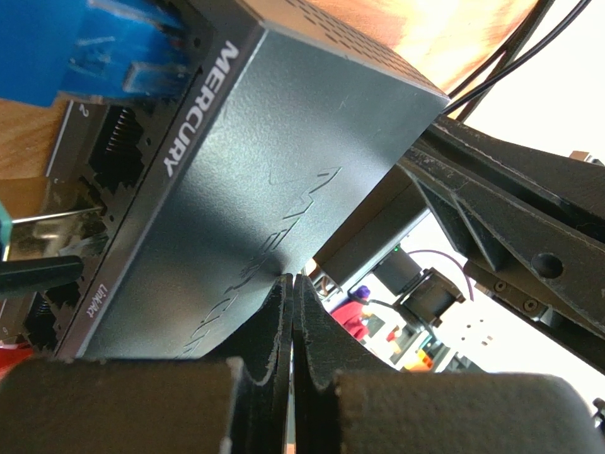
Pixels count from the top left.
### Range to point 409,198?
229 mm.

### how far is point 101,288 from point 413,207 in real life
189 mm.

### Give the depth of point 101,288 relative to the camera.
66 mm.

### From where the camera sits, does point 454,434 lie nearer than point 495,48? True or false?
True.

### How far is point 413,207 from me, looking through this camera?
228 mm.

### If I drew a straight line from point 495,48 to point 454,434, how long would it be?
244 mm.

